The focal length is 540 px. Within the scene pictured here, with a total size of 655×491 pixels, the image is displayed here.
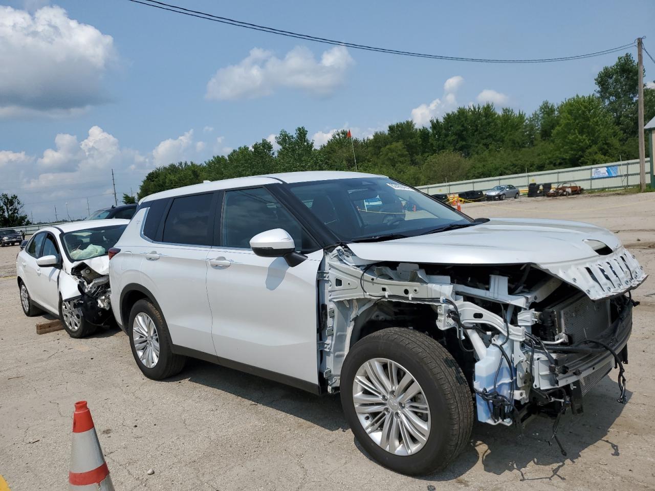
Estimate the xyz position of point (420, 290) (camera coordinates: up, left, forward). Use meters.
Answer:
(-0.26, -0.55, 3.20)

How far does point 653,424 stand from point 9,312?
10899mm

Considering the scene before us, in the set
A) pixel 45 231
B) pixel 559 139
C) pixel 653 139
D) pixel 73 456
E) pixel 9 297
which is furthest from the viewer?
pixel 559 139

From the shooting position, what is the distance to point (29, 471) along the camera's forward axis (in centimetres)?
388

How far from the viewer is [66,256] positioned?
798 cm

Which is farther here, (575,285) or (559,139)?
(559,139)

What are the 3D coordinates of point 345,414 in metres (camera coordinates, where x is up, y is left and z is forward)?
(-1.13, -0.12, 3.61)

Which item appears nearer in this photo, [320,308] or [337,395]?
[320,308]

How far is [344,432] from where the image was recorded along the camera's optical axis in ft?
13.3

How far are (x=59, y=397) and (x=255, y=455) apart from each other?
2666 millimetres

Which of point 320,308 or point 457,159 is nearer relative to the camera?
point 320,308

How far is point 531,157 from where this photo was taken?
7956 centimetres

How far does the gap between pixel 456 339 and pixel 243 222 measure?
2009 mm

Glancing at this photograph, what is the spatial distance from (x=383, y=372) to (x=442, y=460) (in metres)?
0.60

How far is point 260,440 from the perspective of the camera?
13.3 ft

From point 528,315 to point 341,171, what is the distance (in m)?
2.51

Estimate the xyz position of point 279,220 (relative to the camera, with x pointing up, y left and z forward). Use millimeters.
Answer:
(196, 374, 4188)

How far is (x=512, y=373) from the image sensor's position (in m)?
2.95

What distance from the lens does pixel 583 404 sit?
13.9 ft

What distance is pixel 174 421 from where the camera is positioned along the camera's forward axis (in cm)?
454

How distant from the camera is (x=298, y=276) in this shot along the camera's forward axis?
12.4ft

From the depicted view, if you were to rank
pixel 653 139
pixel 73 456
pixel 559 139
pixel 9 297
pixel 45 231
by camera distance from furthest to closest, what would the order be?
pixel 559 139, pixel 653 139, pixel 9 297, pixel 45 231, pixel 73 456

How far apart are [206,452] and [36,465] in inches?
49.9
